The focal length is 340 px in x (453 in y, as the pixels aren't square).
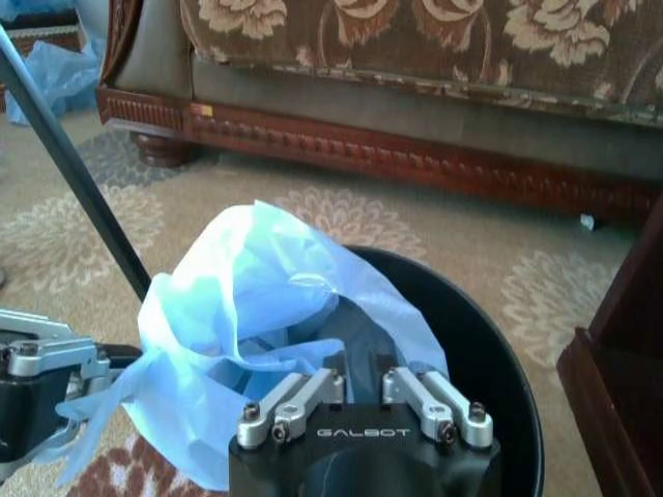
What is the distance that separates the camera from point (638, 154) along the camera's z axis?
0.75 meters

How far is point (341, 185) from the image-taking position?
969 millimetres

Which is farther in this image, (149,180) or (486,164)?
(149,180)

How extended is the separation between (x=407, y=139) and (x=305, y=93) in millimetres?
257

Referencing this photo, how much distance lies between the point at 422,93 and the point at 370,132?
0.14m

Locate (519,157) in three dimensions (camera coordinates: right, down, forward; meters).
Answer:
(0.437, -0.171, 0.794)

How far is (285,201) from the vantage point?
0.90 meters

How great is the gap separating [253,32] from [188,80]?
24.5cm

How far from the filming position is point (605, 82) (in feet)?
2.06

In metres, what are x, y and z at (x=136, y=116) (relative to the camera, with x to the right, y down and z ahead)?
(-0.509, -0.265, 0.857)

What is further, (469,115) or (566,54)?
(469,115)

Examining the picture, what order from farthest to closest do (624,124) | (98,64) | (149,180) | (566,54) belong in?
1. (98,64)
2. (149,180)
3. (624,124)
4. (566,54)

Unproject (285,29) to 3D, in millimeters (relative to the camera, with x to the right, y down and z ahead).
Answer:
(-99, -338, 672)

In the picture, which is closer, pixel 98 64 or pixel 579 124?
pixel 579 124

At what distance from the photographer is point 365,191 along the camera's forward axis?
0.96 metres

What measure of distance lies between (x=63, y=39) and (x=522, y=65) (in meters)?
1.40

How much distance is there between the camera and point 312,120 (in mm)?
826

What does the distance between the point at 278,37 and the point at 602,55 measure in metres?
0.61

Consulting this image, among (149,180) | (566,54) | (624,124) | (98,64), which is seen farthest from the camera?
(98,64)

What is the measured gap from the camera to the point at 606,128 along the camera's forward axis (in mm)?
728

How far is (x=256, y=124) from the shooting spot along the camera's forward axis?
0.84 meters

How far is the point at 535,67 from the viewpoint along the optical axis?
63.2 cm

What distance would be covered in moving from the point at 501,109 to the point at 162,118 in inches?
32.33
